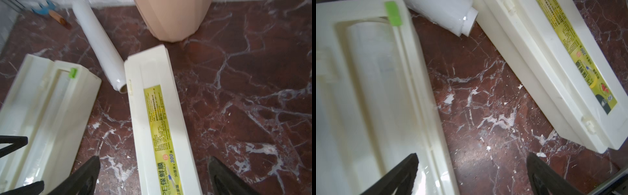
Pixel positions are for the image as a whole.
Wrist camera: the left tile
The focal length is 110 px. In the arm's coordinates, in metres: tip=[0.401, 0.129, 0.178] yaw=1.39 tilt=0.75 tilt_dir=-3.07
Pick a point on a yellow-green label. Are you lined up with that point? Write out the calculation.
Yellow-green label: at (160, 128)
Going straight down, the gripper lands at: (163, 147)
Gap right in the image ≈ -0.005 m
Gap up in the image ≈ 0.026 m
Image right, in the arm's axes = (cos(yaw), sin(yaw)) = (cos(1.39), sin(1.39)) = (0.180, 0.984)
Image up, in the arm's axes = (-sin(yaw), cos(yaw)) = (-0.984, 0.180)
Move = gap right × image right + gap up × image up = -0.005 × (0.180, 0.984) + 0.026 × (-0.984, 0.180) = (-0.026, 0.000) m
Target = tip + move = (0.401, 0.129) + (-0.026, 0.000) = (0.375, 0.129) m
Length of the move = √((-0.026)² + 0.000²) = 0.026 m
Lined up (within 0.02 m)? 0.026 ≥ 0.02, so no
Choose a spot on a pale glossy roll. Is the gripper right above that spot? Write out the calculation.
Pale glossy roll: at (101, 48)
Going straight down, the gripper lands at: (163, 147)
Gap right in the image ≈ -0.169 m
Gap up in the image ≈ 0.217 m
Image right, in the arm's axes = (cos(yaw), sin(yaw)) = (cos(1.39), sin(1.39)) = (0.180, 0.984)
Image up, in the arm's axes = (-sin(yaw), cos(yaw)) = (-0.984, 0.180)
Move = gap right × image right + gap up × image up = -0.169 × (0.180, 0.984) + 0.217 × (-0.984, 0.180) = (-0.244, -0.127) m
Target = tip + move = (0.401, 0.129) + (-0.244, -0.127) = (0.157, 0.002) m
Length of the move = √((-0.244)² + (-0.127)²) = 0.275 m
Lined up (within 0.02 m)? 0.275 ≥ 0.02, so no
